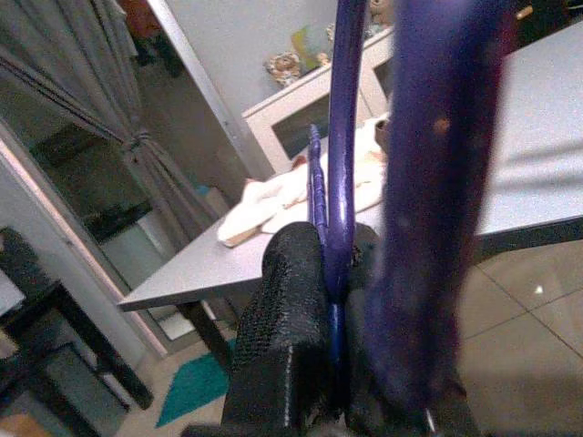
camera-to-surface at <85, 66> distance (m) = 1.3
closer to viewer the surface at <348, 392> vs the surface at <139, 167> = surface at <348, 392>
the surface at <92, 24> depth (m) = 1.3
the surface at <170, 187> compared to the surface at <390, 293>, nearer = surface at <390, 293>
